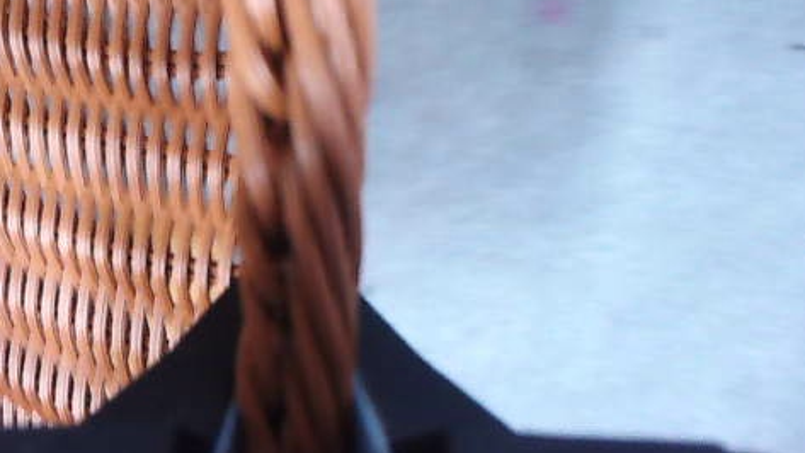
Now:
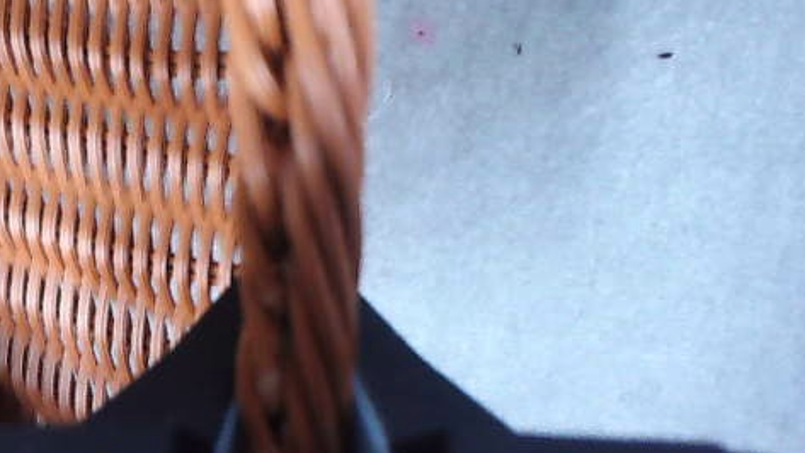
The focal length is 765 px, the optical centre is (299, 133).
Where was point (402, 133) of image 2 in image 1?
[518, 115]
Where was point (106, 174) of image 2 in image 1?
moved
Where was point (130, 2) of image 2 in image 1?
moved
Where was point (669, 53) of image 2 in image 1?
[804, 45]
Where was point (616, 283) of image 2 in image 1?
[729, 277]
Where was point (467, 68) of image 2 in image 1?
[592, 51]
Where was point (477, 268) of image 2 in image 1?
[585, 256]
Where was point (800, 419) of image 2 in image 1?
out of view
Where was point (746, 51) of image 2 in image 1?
out of view
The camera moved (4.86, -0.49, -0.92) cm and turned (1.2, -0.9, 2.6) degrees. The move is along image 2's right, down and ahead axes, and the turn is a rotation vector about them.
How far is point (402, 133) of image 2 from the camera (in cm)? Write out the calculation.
In image 1: (518, 115)
Lens distortion: small
With the camera's turn undone = (518, 115) rotated by (-1.2, 0.9, -2.6) degrees = (530, 121)
Parallax in x = 530 − 402 = 128 px
Pixels from centre = 530 − 299 = 231 px
Depth = (focal length × move right − pixels from centre × move ahead) ÷ parallax = (765 × 4.86 − 231 × (-0.92)) ÷ 128 = (3717.9 − (-212.52)) ÷ 128 = 3930.42 ÷ 128 = 30.7 cm
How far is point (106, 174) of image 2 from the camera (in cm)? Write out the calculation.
In image 1: it moved, so can't triangulate
Depth by eye ≈ 18.3 cm
